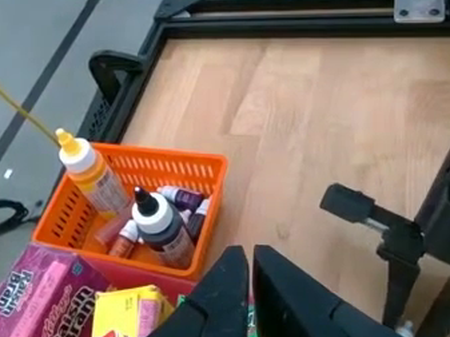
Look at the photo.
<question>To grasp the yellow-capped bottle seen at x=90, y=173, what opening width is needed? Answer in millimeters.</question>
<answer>33 millimeters</answer>
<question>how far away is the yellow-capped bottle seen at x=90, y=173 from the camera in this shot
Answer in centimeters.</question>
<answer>36.6 centimeters</answer>
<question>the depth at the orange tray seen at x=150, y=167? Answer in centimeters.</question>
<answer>40.8 centimeters</answer>
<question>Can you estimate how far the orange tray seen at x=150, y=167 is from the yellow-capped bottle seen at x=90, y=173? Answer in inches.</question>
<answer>2.5 inches</answer>
